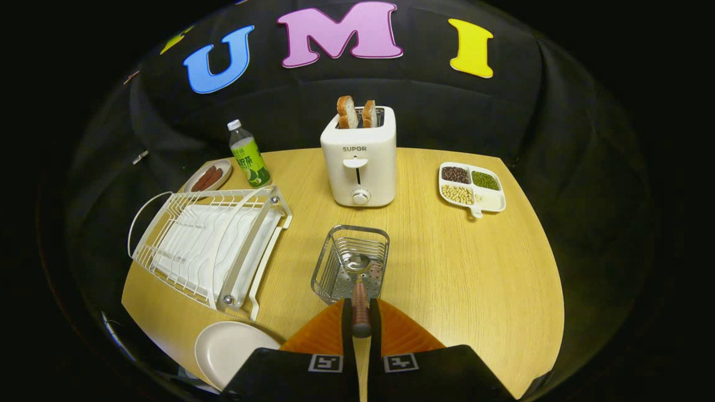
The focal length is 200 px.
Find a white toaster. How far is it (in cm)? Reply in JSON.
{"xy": [359, 149], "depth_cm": 28.8}
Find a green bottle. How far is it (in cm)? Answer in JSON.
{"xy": [243, 147], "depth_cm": 36.8}
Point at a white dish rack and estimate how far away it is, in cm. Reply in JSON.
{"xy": [205, 246], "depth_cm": 33.8}
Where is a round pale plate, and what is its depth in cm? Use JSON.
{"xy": [230, 340], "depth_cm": 21.5}
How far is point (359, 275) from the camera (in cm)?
27.7
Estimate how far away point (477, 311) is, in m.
0.237
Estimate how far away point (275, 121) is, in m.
0.562
